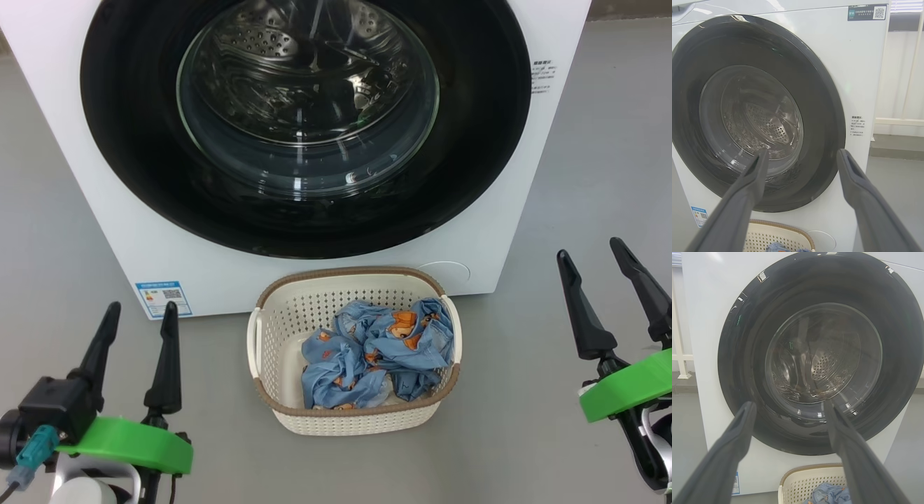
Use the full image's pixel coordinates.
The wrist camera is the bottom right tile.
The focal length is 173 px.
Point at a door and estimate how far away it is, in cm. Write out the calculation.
Position in the image: (739, 356)
Edges: (718, 353), (923, 353)
Apparent size = 923 - 718 = 205 px
True size ~ 46.1 cm
Distance from the camera = focal length * true size / apparent size = 173 * 46.1 / 205 = 38.9 cm
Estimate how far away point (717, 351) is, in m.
0.360
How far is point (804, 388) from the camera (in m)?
0.481
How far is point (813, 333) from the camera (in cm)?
41.3
